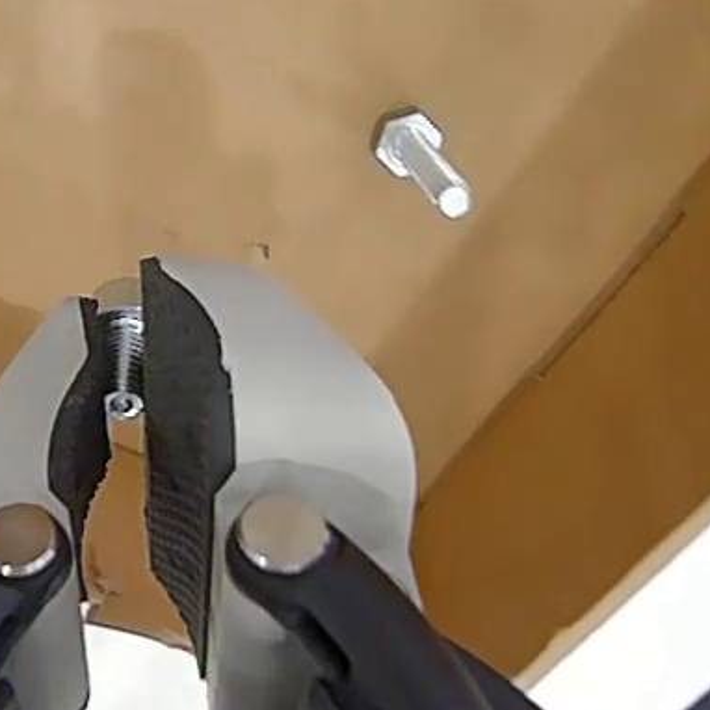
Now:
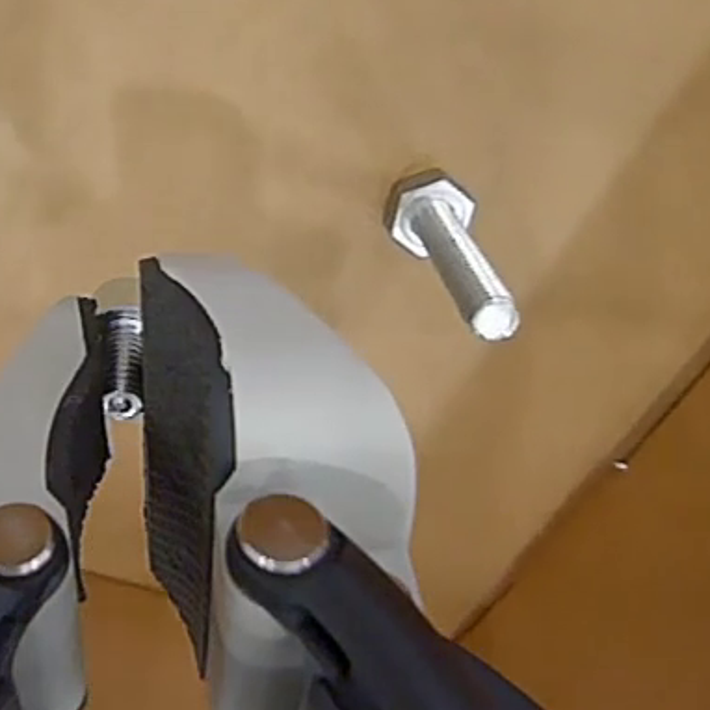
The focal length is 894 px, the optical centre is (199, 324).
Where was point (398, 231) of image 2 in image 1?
[381, 152]
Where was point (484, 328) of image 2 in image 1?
[448, 206]
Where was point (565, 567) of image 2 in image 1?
[493, 461]
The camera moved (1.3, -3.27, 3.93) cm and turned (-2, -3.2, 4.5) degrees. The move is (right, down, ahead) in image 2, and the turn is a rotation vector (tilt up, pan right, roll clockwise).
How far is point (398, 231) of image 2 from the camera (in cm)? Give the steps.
Match in image 1: (381, 152)
Lens distortion: small
Corrected for the turn = (381, 152) rotated by (2, 3.2, -4.5) degrees = (420, 101)
Disparity in y = 101 - 231 = -130 px
Pixels from centre = 101 - 324 = -223 px
Depth = (focal length * move down - pixels from centre * move ahead) / disparity = (894 * (-3.27) - (-223) * 3.93) / (-130) = (-2923.38 - (-876.39)) / (-130) = -2046.99 / (-130) = 15.7 cm
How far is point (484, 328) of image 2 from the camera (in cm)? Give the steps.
Match in image 1: (448, 206)
Lens distortion: small
Corrected for the turn = (448, 206) rotated by (2, 3.2, -4.5) degrees = (493, 150)
Disparity in y = 150 - 328 = -178 px
Pixels from centre = 150 - 324 = -174 px
Depth = (focal length * move down - pixels from centre * move ahead) / disparity = (894 * (-3.27) - (-174) * 3.93) / (-178) = (-2923.38 - (-683.82)) / (-178) = -2239.56 / (-178) = 12.6 cm
